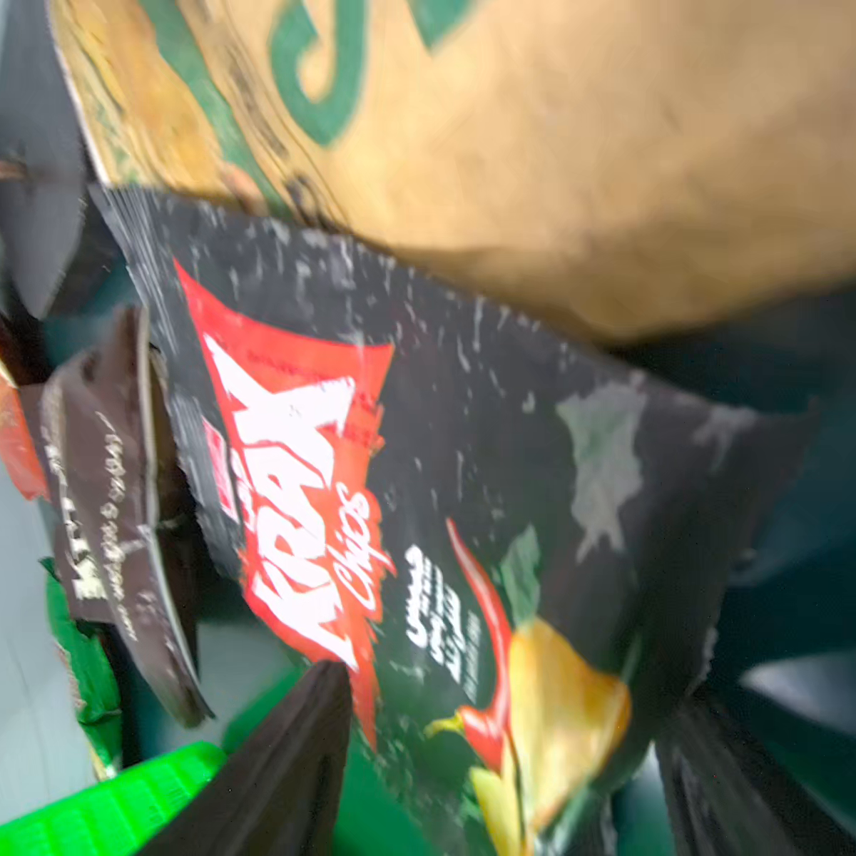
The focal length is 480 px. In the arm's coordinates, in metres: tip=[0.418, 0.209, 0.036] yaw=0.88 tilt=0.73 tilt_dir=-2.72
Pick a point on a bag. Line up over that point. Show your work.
Bag: pixel (479, 512)
Where the gripper would land: (508, 679)
Offset right in the image ≈ -0.005 m
Offset up in the image ≈ 0.033 m
Image right, in the arm's axes = (cos(yaw), sin(yaw)) = (cos(0.88), sin(0.88)) = (0.637, 0.771)
Image up, in the arm's axes = (-sin(yaw), cos(yaw)) = (-0.771, 0.637)
Move = offset right * image right + offset up * image up = -0.005 * (0.637, 0.771) + 0.033 * (-0.771, 0.637) = (-0.029, 0.017) m
Goal = tip + move = (0.418, 0.209) + (-0.029, 0.017) = (0.389, 0.226) m
Length of the move = sqrt((-0.029)^2 + 0.017^2) = 0.034 m
Lined up already (within 0.02 m)? 0.034 >= 0.02, so no
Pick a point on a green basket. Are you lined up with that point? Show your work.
Green basket: pixel (113, 815)
Where the gripper would land: (508, 679)
Offset right in the image ≈ -0.196 m
Offset up in the image ≈ -0.136 m
Image right, in the arm's axes = (cos(yaw), sin(yaw)) = (cos(0.88), sin(0.88)) = (0.637, 0.771)
Image up, in the arm's axes = (-sin(yaw), cos(yaw)) = (-0.771, 0.637)
Move = offset right * image right + offset up * image up = -0.196 * (0.637, 0.771) + (-0.136) * (-0.771, 0.637) = (-0.020, -0.238) m
Goal = tip + move = (0.418, 0.209) + (-0.020, -0.238) = (0.398, -0.029) m
Length of the move = sqrt((-0.020)^2 + (-0.238)^2) = 0.239 m
Lined up (within 0.02 m)? 0.239 >= 0.02, so no
